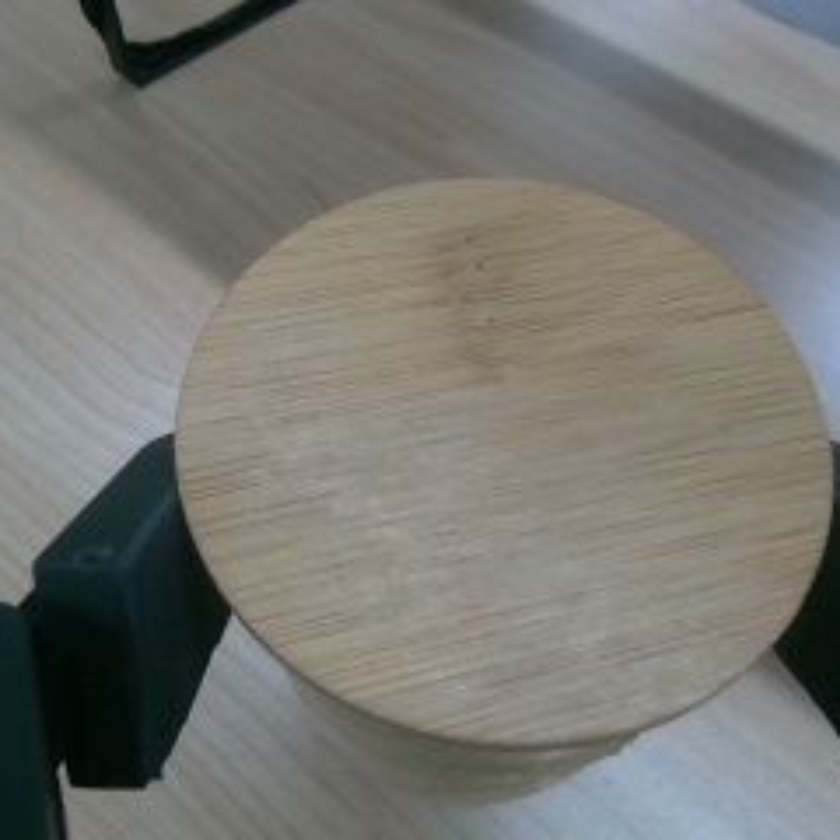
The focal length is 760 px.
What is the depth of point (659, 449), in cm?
7.7
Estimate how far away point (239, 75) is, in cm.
31.1
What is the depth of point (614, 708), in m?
0.06
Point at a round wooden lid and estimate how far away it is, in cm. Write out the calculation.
Location: (502, 446)
Endpoints: (180, 462), (827, 462)
Apparent span = 827 - 180 = 647 px
Physical span ≈ 6.5 cm
Distance from the camera = focal length · physical span / apparent span = 760 · 6.5 / 647 = 7.6 cm
